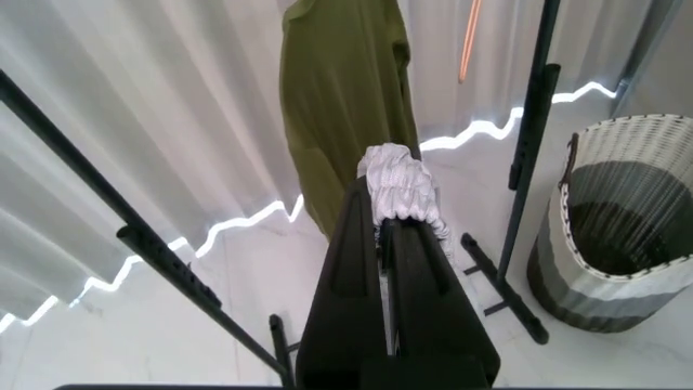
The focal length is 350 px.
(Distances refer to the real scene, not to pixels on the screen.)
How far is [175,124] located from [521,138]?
1.019m

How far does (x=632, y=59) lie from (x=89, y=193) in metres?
2.198

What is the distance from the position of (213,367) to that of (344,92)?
1.067 m

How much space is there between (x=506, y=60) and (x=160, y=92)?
126.6 centimetres

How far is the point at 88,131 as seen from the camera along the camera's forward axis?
1.037 meters

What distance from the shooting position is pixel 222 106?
1.161 meters

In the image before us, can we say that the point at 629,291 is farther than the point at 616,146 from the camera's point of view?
No

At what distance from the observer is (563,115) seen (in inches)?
63.11

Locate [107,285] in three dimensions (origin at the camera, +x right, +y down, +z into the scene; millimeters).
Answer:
(-961, 355, 1413)

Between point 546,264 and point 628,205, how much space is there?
1.281 ft

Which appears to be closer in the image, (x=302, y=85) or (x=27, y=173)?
(x=302, y=85)

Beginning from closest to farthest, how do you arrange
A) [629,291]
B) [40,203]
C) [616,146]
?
[629,291] → [616,146] → [40,203]

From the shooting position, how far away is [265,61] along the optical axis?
1108 millimetres

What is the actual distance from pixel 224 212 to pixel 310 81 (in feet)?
3.957

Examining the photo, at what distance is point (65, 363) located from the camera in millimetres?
1230

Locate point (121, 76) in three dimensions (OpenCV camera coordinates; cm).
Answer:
(-64.2, -35.3, 100.2)

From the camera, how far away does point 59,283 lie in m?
1.333

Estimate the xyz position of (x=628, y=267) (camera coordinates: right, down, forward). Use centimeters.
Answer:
(85.9, 20.7, 104.9)

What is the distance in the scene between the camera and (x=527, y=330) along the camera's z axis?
3.310 feet

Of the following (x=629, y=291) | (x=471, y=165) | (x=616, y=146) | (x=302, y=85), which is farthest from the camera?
(x=471, y=165)

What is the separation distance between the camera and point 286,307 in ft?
4.010

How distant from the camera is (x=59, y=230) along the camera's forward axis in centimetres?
121.7

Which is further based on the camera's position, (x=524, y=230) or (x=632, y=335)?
(x=524, y=230)
